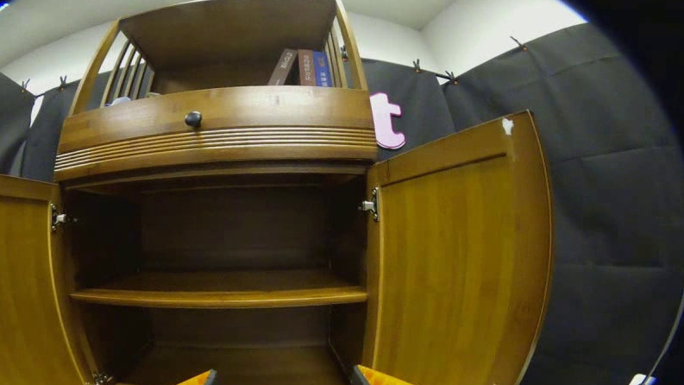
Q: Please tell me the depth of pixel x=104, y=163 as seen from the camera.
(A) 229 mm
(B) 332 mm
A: (B) 332 mm
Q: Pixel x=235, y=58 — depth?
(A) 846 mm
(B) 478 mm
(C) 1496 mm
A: (A) 846 mm
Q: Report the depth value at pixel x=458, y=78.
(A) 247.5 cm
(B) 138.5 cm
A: (B) 138.5 cm
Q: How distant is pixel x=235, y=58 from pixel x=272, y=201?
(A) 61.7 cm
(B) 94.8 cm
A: (A) 61.7 cm
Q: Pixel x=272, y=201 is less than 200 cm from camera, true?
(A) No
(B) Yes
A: (B) Yes
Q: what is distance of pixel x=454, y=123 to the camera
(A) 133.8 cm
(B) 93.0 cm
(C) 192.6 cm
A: (A) 133.8 cm
